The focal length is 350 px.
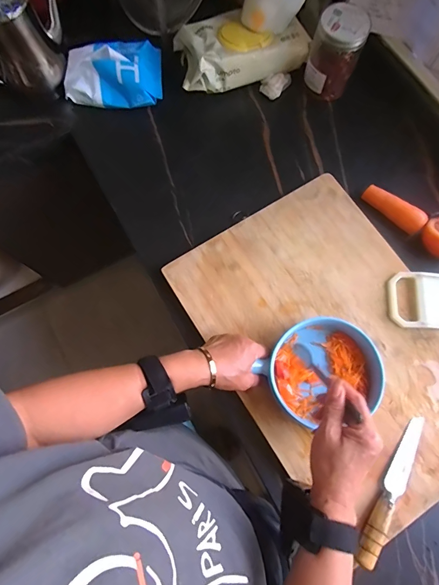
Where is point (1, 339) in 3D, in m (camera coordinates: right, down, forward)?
(-0.795, 0.175, 1.275)

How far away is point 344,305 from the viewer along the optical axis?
54.8cm

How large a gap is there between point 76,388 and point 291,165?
0.497 m

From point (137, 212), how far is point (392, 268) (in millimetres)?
440

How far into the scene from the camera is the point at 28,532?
0.662 ft

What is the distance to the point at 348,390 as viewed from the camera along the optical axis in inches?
15.10

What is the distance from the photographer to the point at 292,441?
490 mm

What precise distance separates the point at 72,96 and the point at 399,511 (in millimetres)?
852

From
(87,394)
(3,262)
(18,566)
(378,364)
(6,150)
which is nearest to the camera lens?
(18,566)

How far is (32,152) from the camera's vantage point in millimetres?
635

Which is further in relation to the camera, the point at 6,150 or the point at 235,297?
the point at 6,150

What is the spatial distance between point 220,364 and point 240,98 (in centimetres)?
51.5

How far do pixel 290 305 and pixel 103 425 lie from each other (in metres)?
0.319

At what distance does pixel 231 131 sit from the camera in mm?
648

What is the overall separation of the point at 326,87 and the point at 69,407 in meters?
0.671

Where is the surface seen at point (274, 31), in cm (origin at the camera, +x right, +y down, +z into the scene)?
(9.6, -45.4, 61.1)

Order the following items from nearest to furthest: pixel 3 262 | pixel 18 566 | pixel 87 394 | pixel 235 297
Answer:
pixel 18 566
pixel 87 394
pixel 235 297
pixel 3 262

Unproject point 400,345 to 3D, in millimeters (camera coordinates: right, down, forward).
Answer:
(279, 82, 530)

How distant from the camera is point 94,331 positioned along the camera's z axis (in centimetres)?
126.7

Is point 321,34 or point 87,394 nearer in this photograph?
point 87,394

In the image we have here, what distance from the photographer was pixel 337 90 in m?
0.651

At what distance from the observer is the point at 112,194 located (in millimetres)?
631

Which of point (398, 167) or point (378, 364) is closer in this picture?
point (378, 364)
